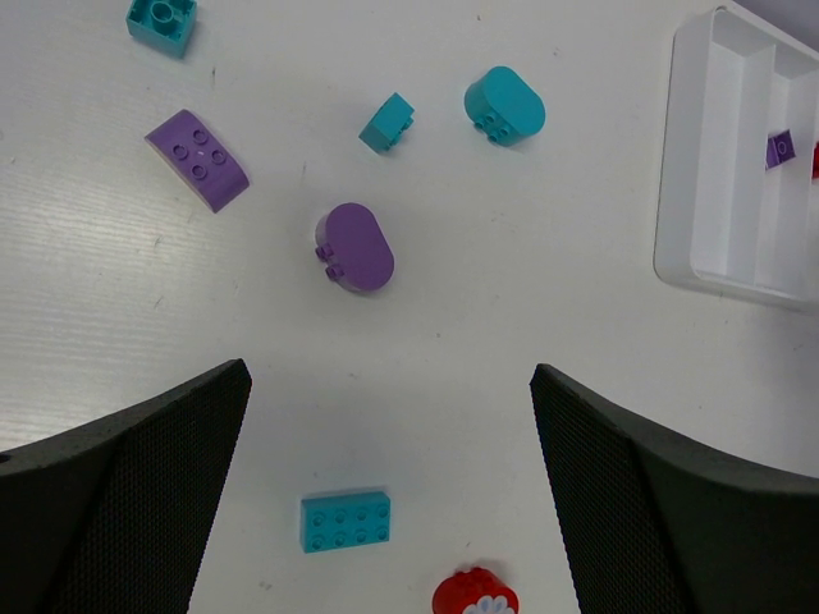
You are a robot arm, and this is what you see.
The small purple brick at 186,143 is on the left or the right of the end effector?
Left for the small purple brick at 186,143.
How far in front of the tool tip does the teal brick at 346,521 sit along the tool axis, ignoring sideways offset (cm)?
Roughly 2.7 centimeters ahead of the tips.
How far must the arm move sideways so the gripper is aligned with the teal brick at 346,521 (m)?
0.038 meters to the left or so.
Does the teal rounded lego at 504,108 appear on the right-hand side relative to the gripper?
yes
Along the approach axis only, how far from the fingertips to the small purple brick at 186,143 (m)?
Estimated 0.195 meters.
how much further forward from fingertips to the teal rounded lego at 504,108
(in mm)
Approx. 289 millimeters.
